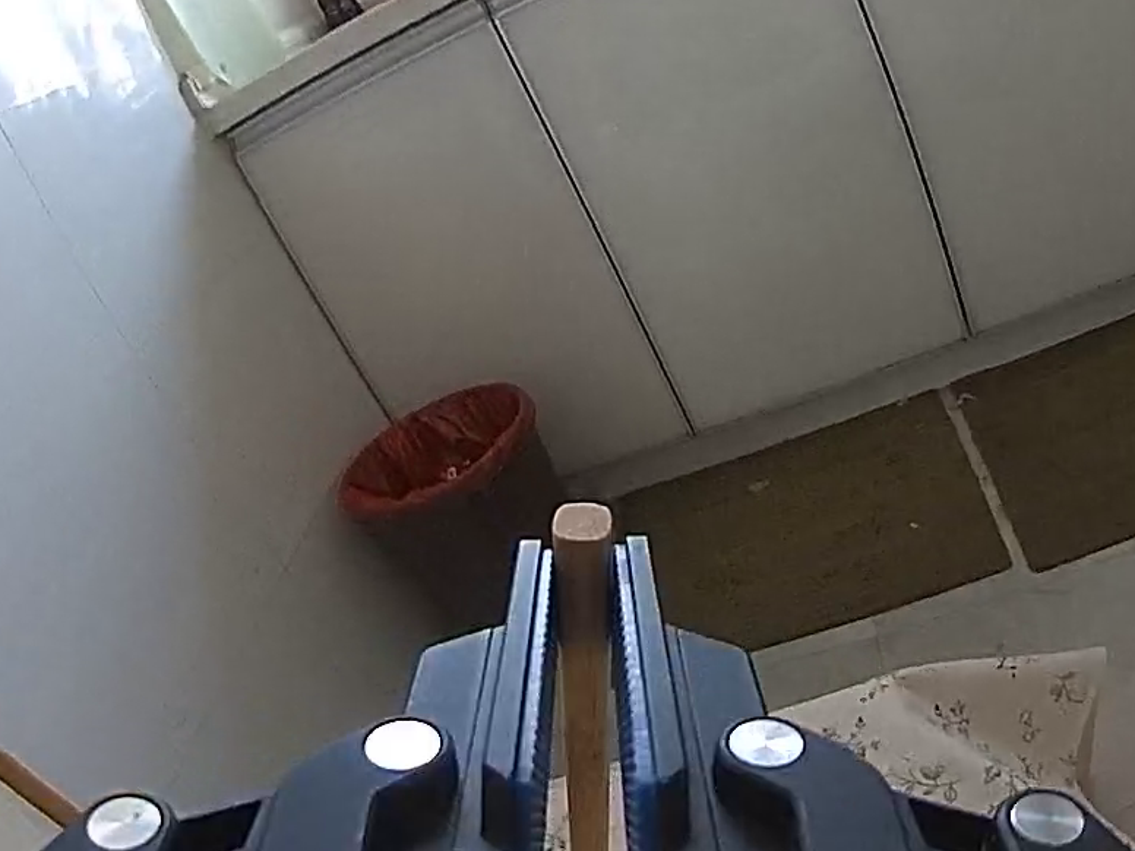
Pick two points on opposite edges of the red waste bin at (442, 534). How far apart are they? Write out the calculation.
Real span ≈ 22.4 cm
Edges: (397, 562), (542, 444)
Span in pixels = √((542 - 397)² + (562 - 444)²) = 187 px
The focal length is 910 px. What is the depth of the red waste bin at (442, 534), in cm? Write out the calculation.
Depth = focal length · real span / span in pixels = 910 · 22.4 / 187 = 109.0 cm
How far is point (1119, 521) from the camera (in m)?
0.849
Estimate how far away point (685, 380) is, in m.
1.208
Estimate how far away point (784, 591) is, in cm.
102.1
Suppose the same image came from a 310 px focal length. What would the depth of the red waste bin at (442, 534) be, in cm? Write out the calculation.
Depth = focal length · real span / span in pixels = 310 · 22.4 / 187 = 37.1 cm
